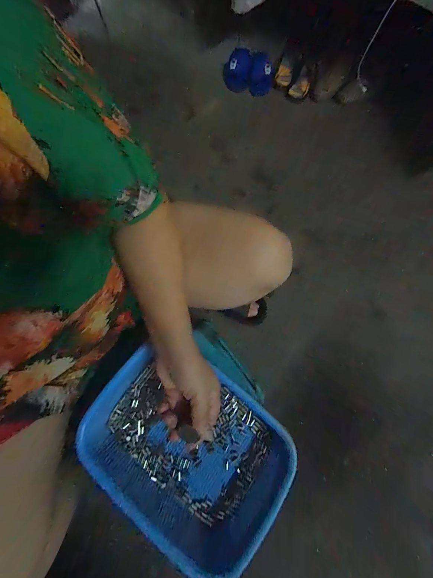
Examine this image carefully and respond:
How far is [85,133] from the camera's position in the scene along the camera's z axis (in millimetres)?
197

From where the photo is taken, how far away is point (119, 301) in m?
0.396

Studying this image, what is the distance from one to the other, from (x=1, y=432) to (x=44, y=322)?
170 mm

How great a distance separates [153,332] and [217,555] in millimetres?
312

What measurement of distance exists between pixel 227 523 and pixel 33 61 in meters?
0.589

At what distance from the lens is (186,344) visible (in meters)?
0.338

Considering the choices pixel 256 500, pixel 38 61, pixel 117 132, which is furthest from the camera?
pixel 256 500

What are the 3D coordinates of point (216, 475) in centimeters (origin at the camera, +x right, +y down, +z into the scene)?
(0.2, 29.4, 44.2)

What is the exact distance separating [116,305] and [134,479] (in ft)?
0.855

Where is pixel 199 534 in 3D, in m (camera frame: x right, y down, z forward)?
(-0.022, 0.341, 0.400)

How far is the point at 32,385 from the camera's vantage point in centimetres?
36.6

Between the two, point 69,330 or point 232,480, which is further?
point 232,480

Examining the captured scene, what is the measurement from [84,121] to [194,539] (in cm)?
52.6

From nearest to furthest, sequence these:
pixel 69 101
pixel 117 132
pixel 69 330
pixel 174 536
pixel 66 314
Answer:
pixel 69 101 → pixel 117 132 → pixel 66 314 → pixel 69 330 → pixel 174 536

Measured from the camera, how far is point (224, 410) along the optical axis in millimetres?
451

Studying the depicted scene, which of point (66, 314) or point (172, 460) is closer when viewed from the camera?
point (66, 314)

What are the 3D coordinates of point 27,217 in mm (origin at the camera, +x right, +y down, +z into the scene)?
(-161, -63, 210)

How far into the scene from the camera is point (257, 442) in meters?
0.442

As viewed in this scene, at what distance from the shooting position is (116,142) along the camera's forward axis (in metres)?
0.220

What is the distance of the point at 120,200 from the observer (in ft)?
0.841

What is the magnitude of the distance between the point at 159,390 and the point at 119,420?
0.244 feet

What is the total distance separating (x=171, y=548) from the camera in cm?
37.3

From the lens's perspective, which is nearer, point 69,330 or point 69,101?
point 69,101
